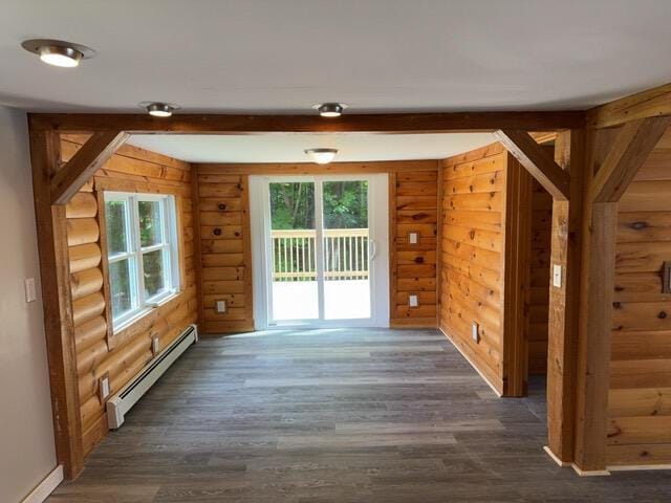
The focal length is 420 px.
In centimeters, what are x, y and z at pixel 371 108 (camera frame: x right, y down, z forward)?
(18, -70, 209)

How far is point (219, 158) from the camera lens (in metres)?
4.37

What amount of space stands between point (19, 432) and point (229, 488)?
1051mm

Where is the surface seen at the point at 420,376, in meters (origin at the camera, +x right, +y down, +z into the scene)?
(0.74, 1.08, 3.66)

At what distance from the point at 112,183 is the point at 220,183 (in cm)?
189

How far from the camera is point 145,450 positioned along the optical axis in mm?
2609

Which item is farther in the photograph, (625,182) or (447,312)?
(447,312)

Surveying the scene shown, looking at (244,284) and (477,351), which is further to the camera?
(244,284)

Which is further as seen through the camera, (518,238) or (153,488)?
(518,238)

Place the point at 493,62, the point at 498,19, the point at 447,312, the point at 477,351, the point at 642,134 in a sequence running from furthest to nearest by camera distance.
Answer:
the point at 447,312 > the point at 477,351 > the point at 642,134 > the point at 493,62 > the point at 498,19

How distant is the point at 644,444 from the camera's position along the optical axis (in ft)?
7.71

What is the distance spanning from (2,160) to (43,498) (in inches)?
66.4

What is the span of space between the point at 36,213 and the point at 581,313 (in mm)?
2903

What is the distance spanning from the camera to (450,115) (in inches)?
88.1

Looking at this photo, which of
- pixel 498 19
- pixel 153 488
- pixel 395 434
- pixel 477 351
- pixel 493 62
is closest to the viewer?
pixel 498 19

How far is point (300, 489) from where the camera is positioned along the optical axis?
7.32ft

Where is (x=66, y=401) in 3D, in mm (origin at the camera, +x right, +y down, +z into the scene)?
(-1448, 810, 2285)

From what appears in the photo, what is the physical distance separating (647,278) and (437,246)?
281 cm

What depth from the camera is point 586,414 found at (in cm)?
229

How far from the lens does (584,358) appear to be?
7.45 ft

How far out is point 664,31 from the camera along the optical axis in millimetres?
1167

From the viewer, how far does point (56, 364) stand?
2.25 metres

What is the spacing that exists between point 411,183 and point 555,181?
2.73 m
